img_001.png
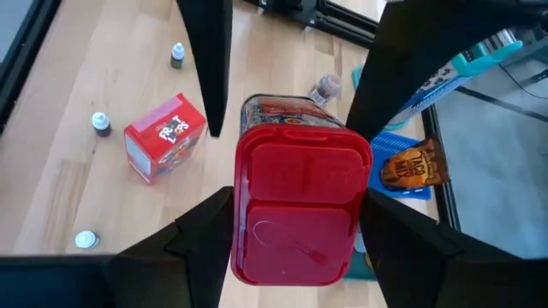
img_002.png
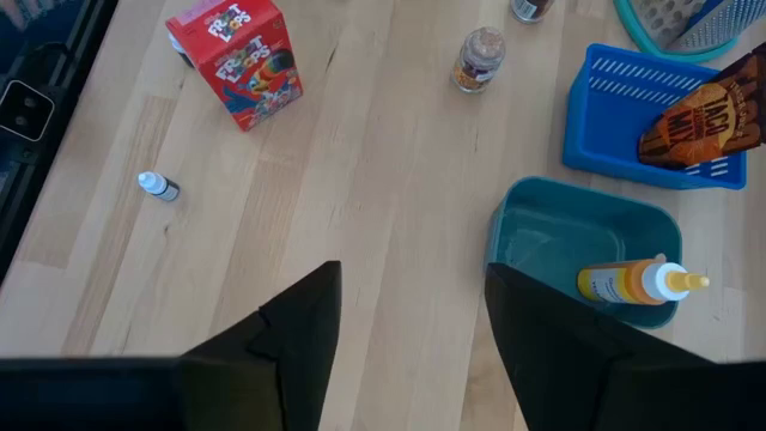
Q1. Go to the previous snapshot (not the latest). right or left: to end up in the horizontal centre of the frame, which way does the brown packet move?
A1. Left

